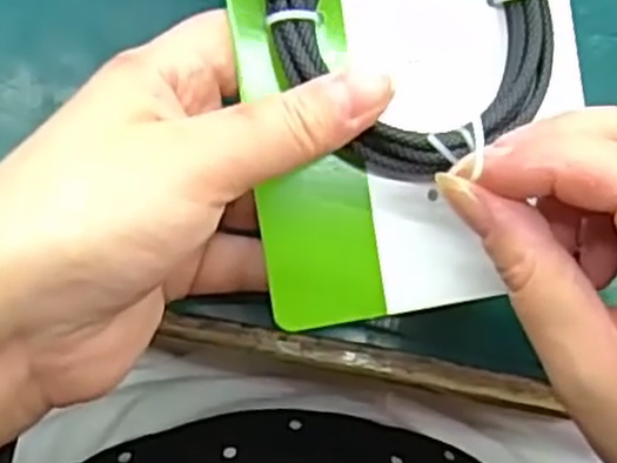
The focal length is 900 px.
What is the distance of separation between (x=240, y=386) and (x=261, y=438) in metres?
0.042

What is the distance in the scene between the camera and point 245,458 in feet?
1.252

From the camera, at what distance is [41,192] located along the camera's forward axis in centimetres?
20.1

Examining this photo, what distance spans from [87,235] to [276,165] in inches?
1.97

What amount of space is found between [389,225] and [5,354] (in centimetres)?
10.8

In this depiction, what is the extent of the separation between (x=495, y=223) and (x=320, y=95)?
55 mm

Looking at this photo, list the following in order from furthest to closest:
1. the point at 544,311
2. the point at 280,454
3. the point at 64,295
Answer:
the point at 280,454 → the point at 544,311 → the point at 64,295

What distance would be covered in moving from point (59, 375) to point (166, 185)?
0.052 meters

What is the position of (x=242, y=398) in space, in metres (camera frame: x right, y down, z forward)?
(-0.030, 0.077, 0.417)

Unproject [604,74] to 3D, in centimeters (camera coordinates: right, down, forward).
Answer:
(10.5, -5.5, 31.1)

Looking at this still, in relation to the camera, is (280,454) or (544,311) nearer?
(544,311)

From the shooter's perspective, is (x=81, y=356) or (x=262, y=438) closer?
(x=81, y=356)

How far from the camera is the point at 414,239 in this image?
0.837ft

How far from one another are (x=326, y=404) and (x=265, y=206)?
189 millimetres

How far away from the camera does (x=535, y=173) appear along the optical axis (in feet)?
0.690

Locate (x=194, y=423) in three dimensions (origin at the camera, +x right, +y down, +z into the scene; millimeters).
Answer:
(-50, 85, 403)

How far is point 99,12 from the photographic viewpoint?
0.992 feet

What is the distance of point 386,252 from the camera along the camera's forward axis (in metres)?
0.254

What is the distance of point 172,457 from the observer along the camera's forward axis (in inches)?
15.35

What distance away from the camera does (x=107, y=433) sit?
16.09 inches

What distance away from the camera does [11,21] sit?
0.297 metres

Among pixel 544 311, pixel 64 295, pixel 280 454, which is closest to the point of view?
pixel 64 295
